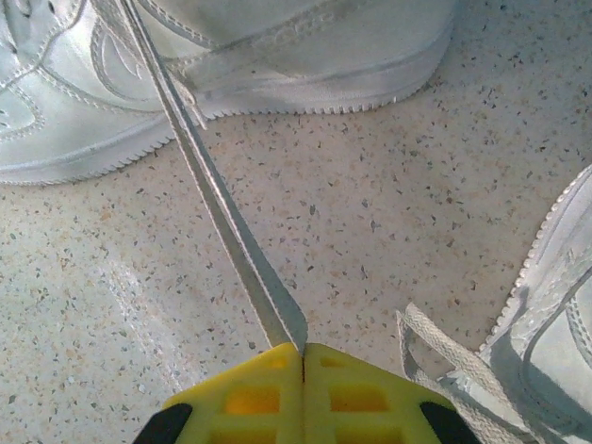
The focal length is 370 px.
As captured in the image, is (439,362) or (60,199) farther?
(60,199)

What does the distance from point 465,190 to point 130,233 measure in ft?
0.58

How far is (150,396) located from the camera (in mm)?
187

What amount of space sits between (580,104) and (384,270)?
4.89 inches

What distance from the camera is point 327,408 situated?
62 millimetres

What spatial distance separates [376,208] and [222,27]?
10.5 centimetres

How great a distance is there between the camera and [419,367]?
0.556ft

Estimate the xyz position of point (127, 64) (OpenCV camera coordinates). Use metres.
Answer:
(-0.063, -0.059, 0.138)

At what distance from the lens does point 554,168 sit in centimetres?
17.4

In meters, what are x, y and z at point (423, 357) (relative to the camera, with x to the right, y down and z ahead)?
(0.060, 0.063, 0.170)

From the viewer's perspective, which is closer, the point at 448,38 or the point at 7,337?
the point at 448,38

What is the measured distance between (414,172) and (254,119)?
3.48 inches

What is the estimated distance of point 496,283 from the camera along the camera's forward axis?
0.559ft

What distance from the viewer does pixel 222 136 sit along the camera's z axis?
0.20m

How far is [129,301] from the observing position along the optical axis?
0.646 feet

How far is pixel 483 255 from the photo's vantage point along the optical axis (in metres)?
0.17

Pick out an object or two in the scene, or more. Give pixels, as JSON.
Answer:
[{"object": "taut lace", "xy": [218, 203]}]

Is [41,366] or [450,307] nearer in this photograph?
[450,307]
